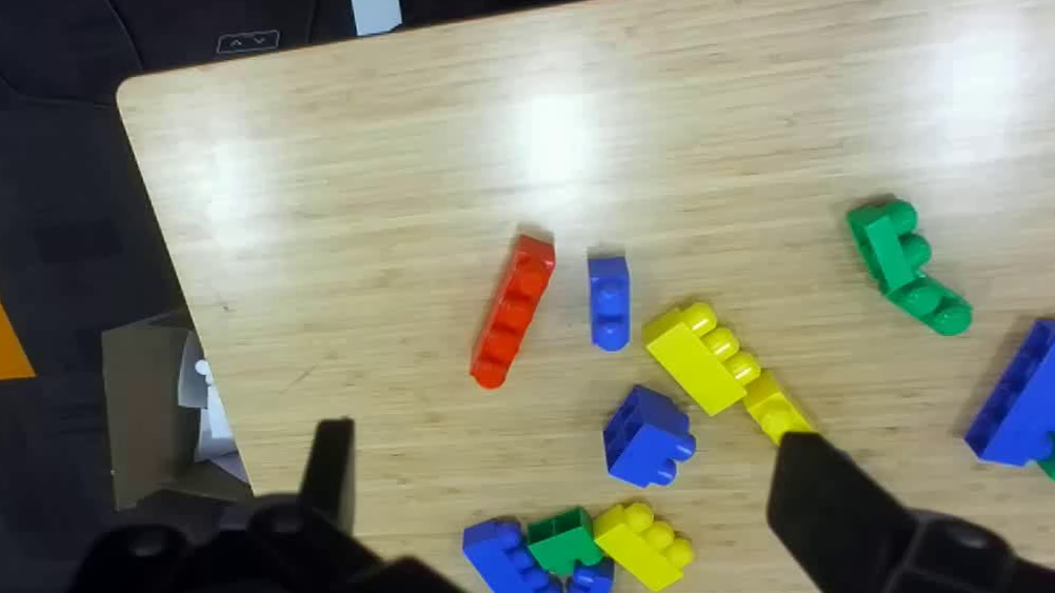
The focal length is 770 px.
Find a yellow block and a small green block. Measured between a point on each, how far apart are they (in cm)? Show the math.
Yellow block: pixel (638, 540), depth ~ 78.7 cm
Small green block: pixel (563, 546), depth ~ 80.3 cm
Difference in the image plane ~ 7.4 cm
Depth difference = 80.3 - 78.7 = 1.6 cm
Total distance = sqrt(difference in the image plane**2 + depth difference**2) = sqrt(7.4**2 + 1.6**2) = 7.6 cm
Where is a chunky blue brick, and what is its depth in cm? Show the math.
Location: (648, 440)
Opposite edges: (622, 479), (674, 405)
Size in pixels = sqrt((674 - 622)**2 + (479 - 405)**2) = 90 px
True size ~ 8.1 cm
Distance = focal length * true size / size in pixels = 770 * 8.1 / 90 = 69.3 cm
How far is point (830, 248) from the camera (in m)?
0.631
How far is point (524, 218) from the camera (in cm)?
65.5
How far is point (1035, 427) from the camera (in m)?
0.653
